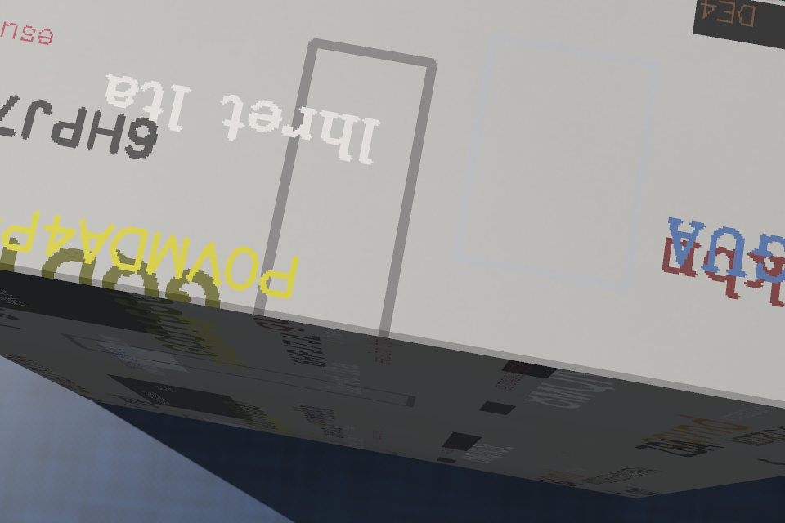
Input: How far apart, point to point, are point (22, 138) and point (325, 30) in centimetres? Format: JSON
Output: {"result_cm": 4.5}
Input: For this photo, is point (210, 423) or point (325, 30) closer to the camera? Format: JSON
Output: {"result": "point (325, 30)"}
Input: Who is nearer to the camera, point (197, 396) or point (307, 306)? Format: JSON
Output: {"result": "point (307, 306)"}
Input: Please give distance of point (358, 221) from point (210, 423). [centimetres] Format: JSON
Output: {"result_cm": 22.8}
Input: distance camera point (22, 138)
[centimetres] Format: JSON
Output: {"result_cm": 16.9}
Input: How much distance lies between point (307, 306) and point (197, 396), point to point in centimetres? Format: JSON
Output: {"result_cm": 14.5}
Input: I want to know how far point (358, 221) is from the camera. [centimetres] Format: JSON
Output: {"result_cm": 16.8}
